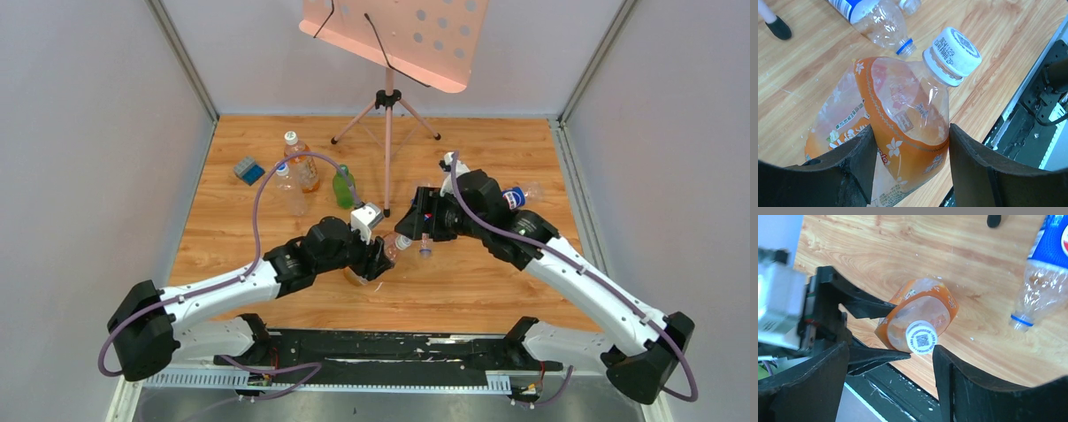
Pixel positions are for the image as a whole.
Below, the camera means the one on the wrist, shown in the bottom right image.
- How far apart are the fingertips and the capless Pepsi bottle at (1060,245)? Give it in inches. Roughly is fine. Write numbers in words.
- nine inches
